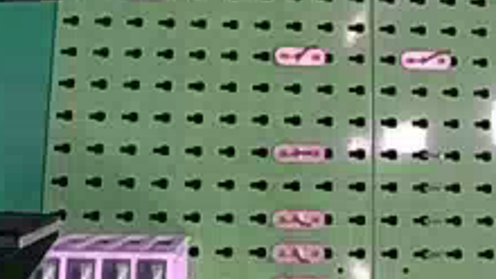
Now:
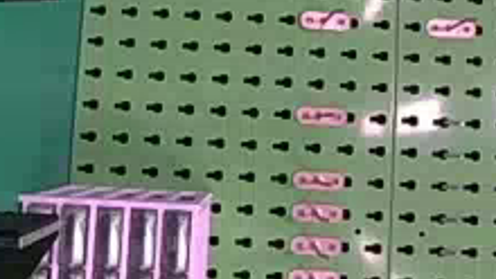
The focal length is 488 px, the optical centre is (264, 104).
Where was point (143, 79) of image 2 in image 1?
[116, 121]
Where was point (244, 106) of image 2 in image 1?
[220, 146]
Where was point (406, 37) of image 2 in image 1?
[382, 70]
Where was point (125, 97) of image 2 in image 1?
[98, 140]
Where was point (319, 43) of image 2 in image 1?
[294, 79]
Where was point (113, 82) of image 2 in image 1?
[86, 124]
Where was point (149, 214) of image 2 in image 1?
[122, 265]
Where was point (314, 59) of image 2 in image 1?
[290, 95]
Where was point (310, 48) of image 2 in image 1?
[285, 84]
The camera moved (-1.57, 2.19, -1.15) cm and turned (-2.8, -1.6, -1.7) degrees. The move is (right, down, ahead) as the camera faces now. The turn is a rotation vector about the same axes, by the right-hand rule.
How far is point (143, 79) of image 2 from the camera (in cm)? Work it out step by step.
In image 1: (116, 121)
Lens distortion: small
Corrected for the turn = (116, 121) rotated by (2.8, 1.6, 1.7) degrees = (131, 93)
Shift in y = 93 − 79 = 14 px
Pixels from centre = 93 − 104 = -11 px
Depth = (focal length × move down − pixels from centre × move ahead) ÷ shift = (488 × 2.19 − (-11) × (-1.15)) ÷ 14 = (1068.72 − 12.65) ÷ 14 = 1056.07 ÷ 14 = 75.4 cm
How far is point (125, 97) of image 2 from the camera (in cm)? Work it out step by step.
In image 1: (98, 140)
Lens distortion: small
Corrected for the turn = (98, 140) rotated by (2.8, 1.6, 1.7) degrees = (113, 111)
Shift in y = 111 − 97 = 14 px
Pixels from centre = 111 − 104 = 7 px
Depth = (focal length × move down − pixels from centre × move ahead) ÷ shift = (488 × 2.19 − 7 × (-1.15)) ÷ 14 = (1068.72 − (-8.05)) ÷ 14 = 1076.77 ÷ 14 = 76.9 cm
